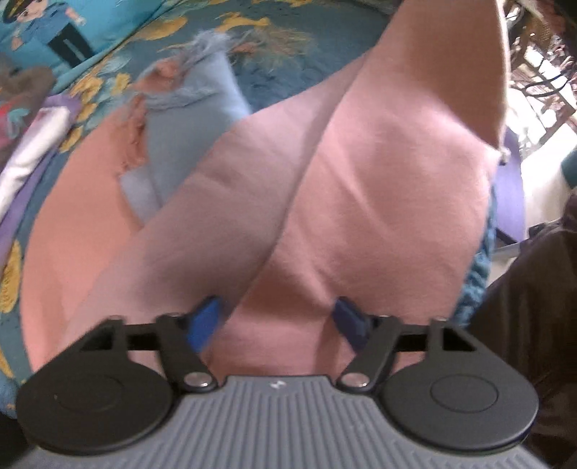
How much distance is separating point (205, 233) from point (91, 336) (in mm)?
103

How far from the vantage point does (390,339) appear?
0.077m

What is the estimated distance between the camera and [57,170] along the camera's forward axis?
0.228 metres

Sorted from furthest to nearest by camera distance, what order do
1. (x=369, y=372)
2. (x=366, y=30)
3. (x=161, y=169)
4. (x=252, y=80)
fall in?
(x=366, y=30) > (x=252, y=80) > (x=161, y=169) > (x=369, y=372)

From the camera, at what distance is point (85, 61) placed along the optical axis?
0.935ft

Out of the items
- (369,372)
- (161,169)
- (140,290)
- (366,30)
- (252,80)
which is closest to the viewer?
(369,372)

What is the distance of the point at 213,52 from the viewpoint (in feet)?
0.635

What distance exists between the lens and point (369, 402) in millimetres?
51

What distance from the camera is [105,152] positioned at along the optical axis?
0.656 ft

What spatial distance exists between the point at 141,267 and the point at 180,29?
0.393m

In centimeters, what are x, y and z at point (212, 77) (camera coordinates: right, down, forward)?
(-5.3, -13.2, 18.9)

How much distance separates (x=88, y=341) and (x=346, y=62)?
0.343 m

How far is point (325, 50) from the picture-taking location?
27.1cm

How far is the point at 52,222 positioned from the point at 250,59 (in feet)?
0.889

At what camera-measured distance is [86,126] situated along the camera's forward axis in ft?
0.805

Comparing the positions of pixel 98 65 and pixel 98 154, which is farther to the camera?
pixel 98 65

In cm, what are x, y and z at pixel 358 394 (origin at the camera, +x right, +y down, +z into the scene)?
(2.0, 3.8, 5.5)

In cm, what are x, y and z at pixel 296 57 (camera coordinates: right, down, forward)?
(2.3, -21.1, 26.4)

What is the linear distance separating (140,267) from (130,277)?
0.40 inches

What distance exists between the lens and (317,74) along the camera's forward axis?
0.253 m

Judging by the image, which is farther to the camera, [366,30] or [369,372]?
[366,30]

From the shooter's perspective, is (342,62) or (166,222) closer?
(166,222)

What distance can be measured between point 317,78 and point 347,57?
0.219 feet
